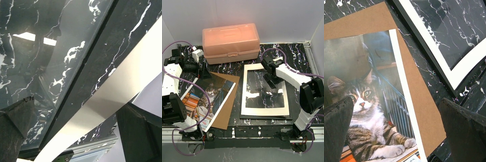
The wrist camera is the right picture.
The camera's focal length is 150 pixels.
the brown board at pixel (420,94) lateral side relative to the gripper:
right
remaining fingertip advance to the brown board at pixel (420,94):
14 cm
